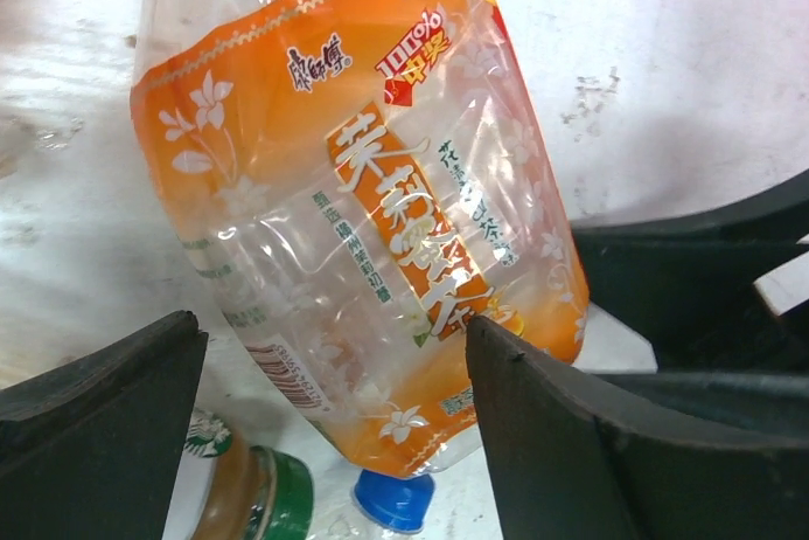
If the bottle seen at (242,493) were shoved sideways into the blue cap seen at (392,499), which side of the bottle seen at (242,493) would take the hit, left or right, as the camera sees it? right
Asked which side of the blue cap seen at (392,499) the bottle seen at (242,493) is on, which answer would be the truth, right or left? left
